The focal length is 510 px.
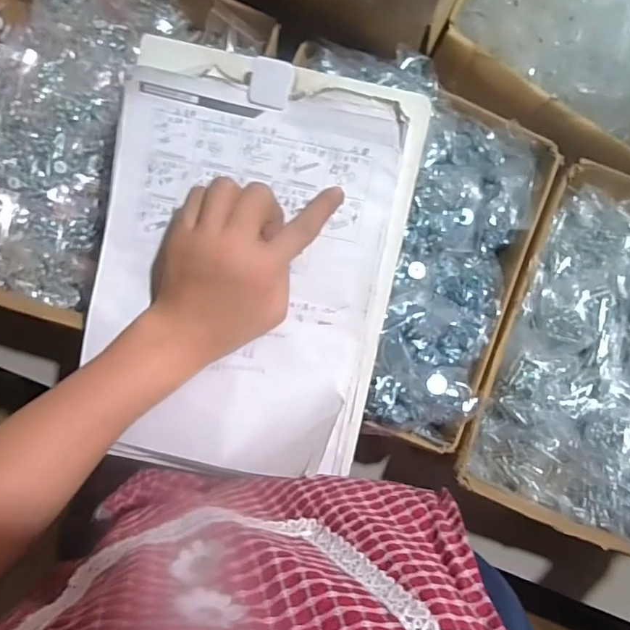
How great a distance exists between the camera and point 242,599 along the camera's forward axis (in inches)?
9.32

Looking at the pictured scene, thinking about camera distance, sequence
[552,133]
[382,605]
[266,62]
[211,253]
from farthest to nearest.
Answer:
[552,133]
[266,62]
[211,253]
[382,605]

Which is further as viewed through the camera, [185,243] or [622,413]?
[622,413]

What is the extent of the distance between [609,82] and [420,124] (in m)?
0.247

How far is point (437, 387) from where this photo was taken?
0.416 meters

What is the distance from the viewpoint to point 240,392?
1.294ft

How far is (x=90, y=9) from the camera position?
499mm

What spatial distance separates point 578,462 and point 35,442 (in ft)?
1.487

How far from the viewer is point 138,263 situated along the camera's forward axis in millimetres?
405

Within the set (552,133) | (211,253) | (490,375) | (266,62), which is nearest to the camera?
(211,253)

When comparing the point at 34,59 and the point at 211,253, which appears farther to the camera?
the point at 34,59

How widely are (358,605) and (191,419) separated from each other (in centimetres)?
21.3

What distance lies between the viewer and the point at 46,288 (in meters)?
0.467

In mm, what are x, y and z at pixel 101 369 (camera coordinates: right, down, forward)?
(-148, 39, 358)

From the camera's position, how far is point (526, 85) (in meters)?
0.491

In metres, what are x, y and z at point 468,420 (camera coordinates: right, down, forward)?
(0.136, 0.094, 0.443)

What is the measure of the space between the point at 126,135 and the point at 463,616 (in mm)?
384

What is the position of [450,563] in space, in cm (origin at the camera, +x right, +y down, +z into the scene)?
(7.3, 13.4, 26.5)

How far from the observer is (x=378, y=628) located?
0.698 feet

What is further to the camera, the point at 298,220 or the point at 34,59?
the point at 34,59

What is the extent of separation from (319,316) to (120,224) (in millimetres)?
169

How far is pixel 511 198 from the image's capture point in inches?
18.73

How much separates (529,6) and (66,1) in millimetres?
432
